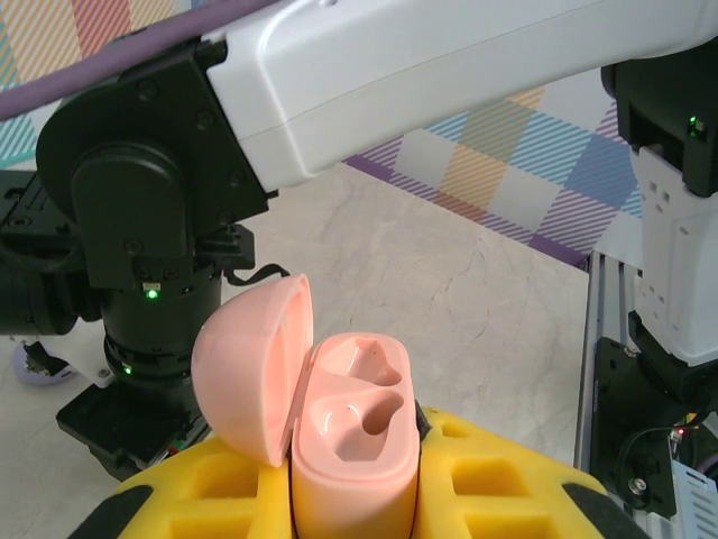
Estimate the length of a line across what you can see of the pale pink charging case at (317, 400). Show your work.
Actual size ~ 4.5 cm
Endpoints: (235, 298), (412, 517)
Size in pixels = sqrt((412 - 235)**2 + (517 - 298)**2) = 282 px
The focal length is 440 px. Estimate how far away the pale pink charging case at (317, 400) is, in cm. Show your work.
Distance from the camera = focal length * actual size / size in pixels = 440 * 4.5 / 282 = 7.0 cm
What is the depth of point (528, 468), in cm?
6.5
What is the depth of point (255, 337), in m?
0.069
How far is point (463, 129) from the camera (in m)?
0.694
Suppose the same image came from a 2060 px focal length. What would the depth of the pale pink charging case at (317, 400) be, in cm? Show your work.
Distance from the camera = focal length * actual size / size in pixels = 2060 * 4.5 / 282 = 32.9 cm
